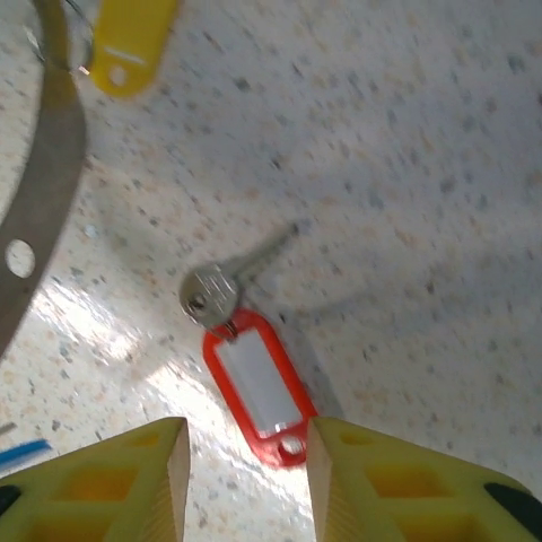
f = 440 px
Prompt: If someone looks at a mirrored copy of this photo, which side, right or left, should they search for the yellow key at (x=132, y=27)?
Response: Right

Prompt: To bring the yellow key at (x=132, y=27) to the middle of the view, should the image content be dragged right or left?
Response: Right

